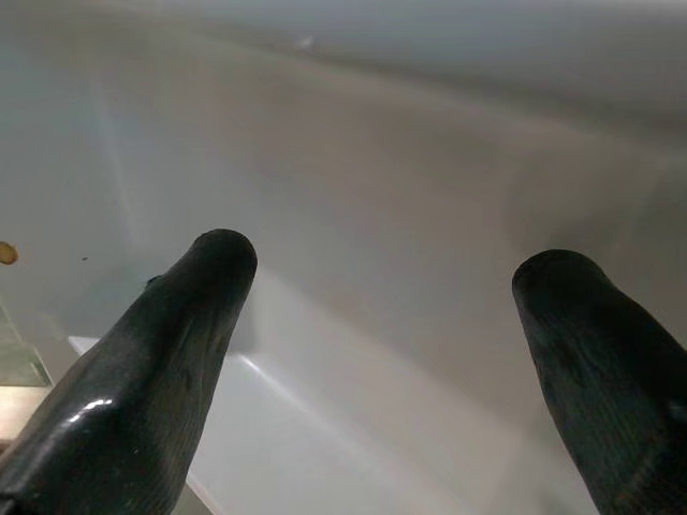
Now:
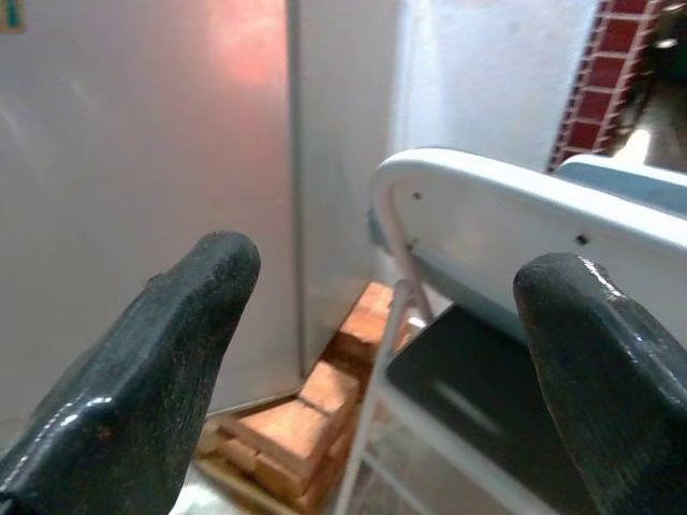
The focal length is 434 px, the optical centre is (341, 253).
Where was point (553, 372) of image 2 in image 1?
on the gripper
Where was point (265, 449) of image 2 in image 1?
out of view
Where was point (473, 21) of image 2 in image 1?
out of view
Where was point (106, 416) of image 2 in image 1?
on the gripper
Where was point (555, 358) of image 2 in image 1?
on the gripper
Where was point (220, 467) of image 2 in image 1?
out of view
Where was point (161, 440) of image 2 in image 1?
on the gripper
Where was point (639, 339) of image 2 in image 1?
on the gripper
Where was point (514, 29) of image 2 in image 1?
out of view
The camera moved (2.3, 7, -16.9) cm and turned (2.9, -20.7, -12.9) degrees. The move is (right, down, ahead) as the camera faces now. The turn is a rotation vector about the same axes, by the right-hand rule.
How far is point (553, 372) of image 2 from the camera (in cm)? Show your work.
In image 1: it moves with the camera, so can't triangulate
Depth by eye ~ 8.6 cm
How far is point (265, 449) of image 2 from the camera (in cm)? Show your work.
In image 1: out of view, so can't triangulate
Depth by eye ~ 77.9 cm
